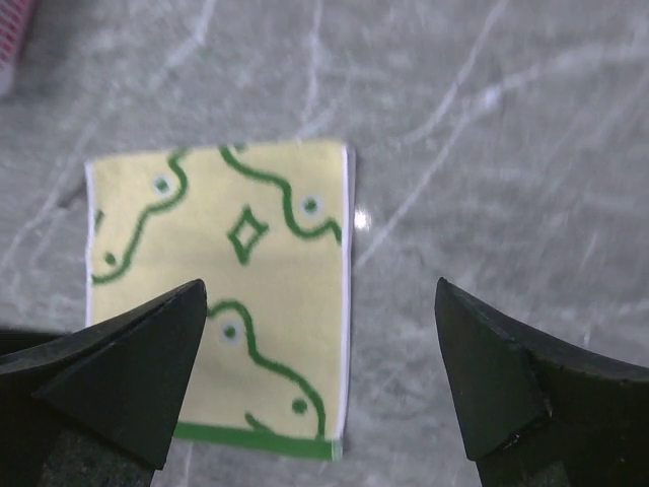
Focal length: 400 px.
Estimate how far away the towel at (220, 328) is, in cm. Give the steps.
Physical size ≈ 24.8 cm
Edges: (220, 147), (220, 442)
Size in the image = 442 - 147 = 295 px
Distance from the camera = focal length · physical size / size in the image = 400 · 24.8 / 295 = 33.6 cm
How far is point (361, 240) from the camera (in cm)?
31.3
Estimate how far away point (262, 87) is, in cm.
34.7
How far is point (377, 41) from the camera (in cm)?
32.5
